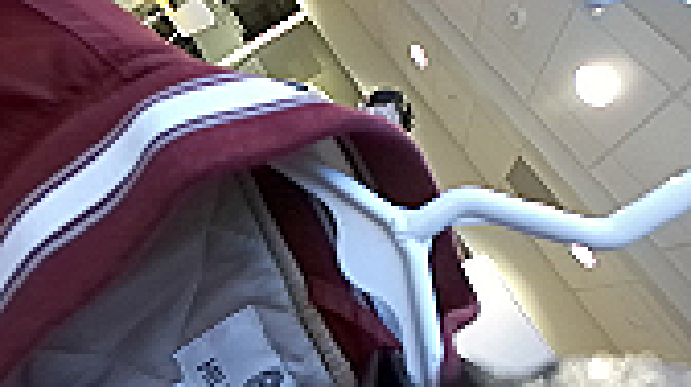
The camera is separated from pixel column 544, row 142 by 247 centimeters.
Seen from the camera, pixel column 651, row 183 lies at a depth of 202 centimeters.
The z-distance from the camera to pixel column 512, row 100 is 255 centimeters.
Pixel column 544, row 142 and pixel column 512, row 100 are 36 centimeters apart.
